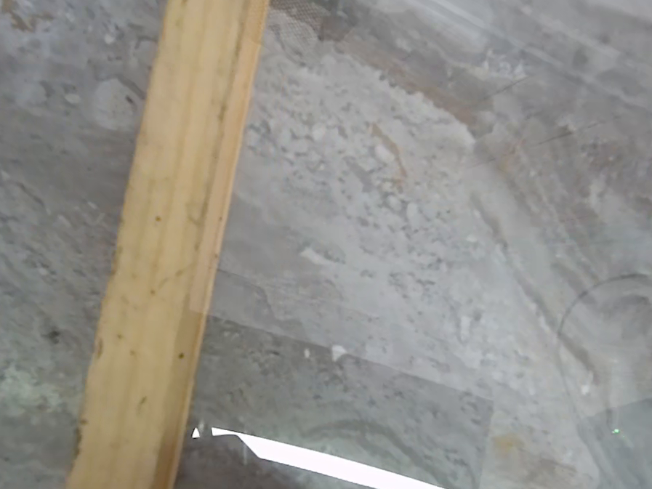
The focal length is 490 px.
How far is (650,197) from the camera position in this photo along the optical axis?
0.152 m

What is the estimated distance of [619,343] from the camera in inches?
5.67

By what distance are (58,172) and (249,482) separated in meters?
0.075

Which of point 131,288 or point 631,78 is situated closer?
point 131,288

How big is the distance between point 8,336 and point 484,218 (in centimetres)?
11.4

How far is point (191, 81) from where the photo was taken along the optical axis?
0.332 feet

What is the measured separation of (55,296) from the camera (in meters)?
0.094

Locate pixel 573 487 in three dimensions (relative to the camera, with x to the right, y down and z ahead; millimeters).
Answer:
(65, 61, 135)

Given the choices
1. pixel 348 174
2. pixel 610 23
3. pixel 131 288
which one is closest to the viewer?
pixel 131 288

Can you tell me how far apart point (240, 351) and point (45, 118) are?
61 millimetres

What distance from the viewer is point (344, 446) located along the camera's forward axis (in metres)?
0.112

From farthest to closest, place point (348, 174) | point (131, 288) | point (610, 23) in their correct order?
point (610, 23), point (348, 174), point (131, 288)

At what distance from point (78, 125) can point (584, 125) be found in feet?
0.421

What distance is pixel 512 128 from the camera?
0.452 ft

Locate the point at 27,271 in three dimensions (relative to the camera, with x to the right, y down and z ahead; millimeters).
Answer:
(-61, 5, 92)

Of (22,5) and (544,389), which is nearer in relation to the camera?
(22,5)

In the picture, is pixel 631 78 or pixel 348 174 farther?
pixel 631 78

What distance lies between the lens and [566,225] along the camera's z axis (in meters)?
0.141

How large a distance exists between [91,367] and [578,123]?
0.135 m

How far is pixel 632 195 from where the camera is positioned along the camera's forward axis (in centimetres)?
15.0

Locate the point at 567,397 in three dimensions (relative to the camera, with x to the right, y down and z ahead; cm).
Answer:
(6.3, 3.9, 13.6)

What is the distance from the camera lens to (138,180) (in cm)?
9.6
